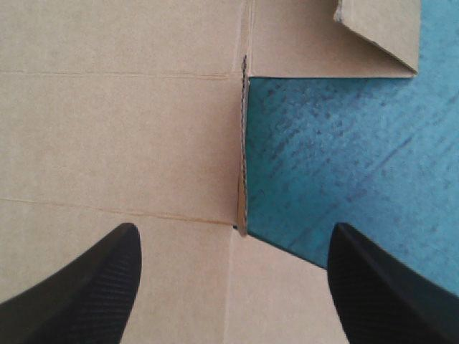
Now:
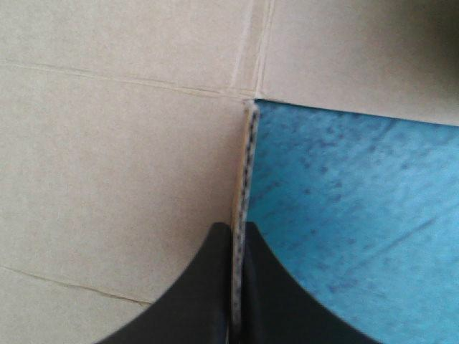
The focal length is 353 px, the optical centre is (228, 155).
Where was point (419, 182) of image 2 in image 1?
[395, 114]
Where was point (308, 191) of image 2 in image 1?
[319, 132]
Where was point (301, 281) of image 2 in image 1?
[325, 197]
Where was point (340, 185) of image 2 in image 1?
[341, 124]
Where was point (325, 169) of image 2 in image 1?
[329, 115]
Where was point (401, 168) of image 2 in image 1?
[381, 105]
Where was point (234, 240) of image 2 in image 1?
on the gripper
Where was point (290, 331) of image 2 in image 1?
on the gripper
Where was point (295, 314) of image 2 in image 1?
on the gripper
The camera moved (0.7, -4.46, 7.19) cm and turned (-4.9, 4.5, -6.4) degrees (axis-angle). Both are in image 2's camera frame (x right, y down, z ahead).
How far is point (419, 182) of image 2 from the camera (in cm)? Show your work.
In image 1: (395, 114)
Lens distortion: small
With the camera's turn undone = (395, 114) rotated by (4.9, -4.5, 6.4) degrees = (369, 102)
Disparity in y = 102 − 182 = -80 px
Pixels from centre = 102 − 155 = -53 px
Depth = (focal length × move down − pixels from centre × move ahead) ÷ disparity = (353 × (-4.46) − (-53) × 7.19) ÷ (-80) = (-1574.38 − (-381.07)) ÷ (-80) = -1193.31 ÷ (-80) = 14.9 cm
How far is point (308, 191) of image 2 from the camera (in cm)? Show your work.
In image 1: (319, 132)
Lens distortion: small
With the camera's turn undone = (319, 132) rotated by (4.9, -4.5, 6.4) degrees = (294, 111)
Disparity in y = 111 − 191 = -80 px
Pixels from centre = 111 − 155 = -44 px
Depth = (focal length × move down − pixels from centre × move ahead) ÷ disparity = (353 × (-4.46) − (-44) × 7.19) ÷ (-80) = (-1574.38 − (-316.36)) ÷ (-80) = -1258.02 ÷ (-80) = 15.7 cm
